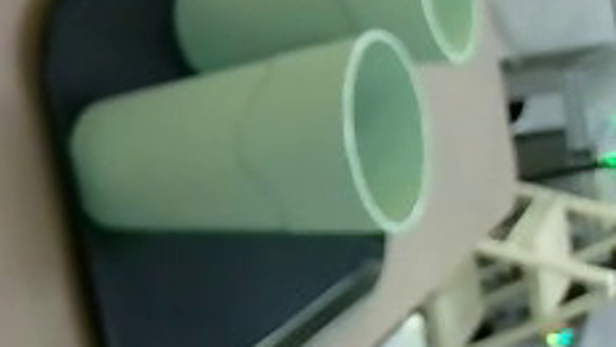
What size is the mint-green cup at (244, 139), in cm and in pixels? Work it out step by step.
Actual size ≈ 17.0 cm
Edges: (70, 149), (424, 129)
Apparent size = √((424 - 70)² + (149 - 129)²) = 355 px
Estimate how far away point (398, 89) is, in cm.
44.9
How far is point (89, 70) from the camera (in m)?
0.498
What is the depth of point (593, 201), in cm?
237.5
